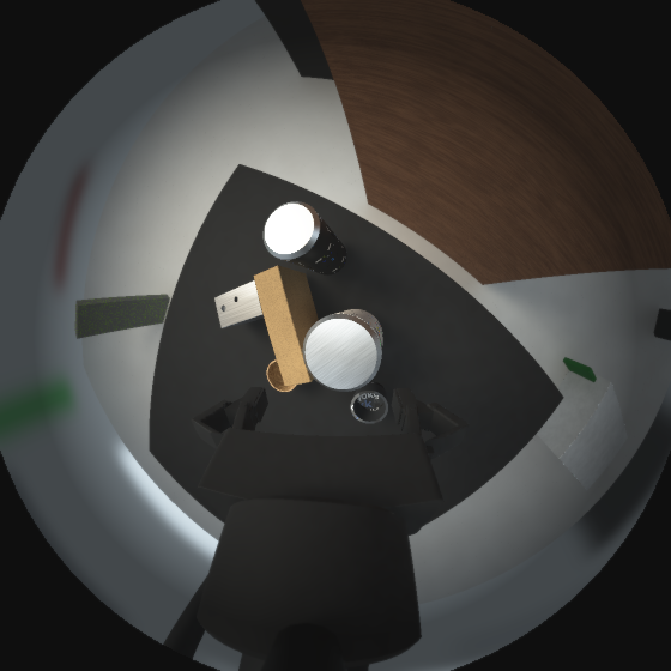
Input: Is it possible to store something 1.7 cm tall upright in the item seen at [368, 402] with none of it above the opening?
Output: yes
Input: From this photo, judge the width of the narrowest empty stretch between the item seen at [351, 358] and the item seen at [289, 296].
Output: roughly 0.9 cm
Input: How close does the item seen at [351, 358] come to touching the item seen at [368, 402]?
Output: roughly 2.9 cm
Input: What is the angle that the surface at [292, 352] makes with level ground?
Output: roughly 0°
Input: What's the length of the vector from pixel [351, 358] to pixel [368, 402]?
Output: roughly 14.0 cm
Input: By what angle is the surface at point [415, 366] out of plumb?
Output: roughly 90°
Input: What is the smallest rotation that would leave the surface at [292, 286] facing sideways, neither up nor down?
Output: roughly 0°
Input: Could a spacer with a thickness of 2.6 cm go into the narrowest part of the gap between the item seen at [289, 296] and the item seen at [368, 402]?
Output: yes
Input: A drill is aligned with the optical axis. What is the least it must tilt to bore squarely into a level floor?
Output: roughly 16°
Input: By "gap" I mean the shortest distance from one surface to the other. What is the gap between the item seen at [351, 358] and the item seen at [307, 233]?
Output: roughly 5.3 cm
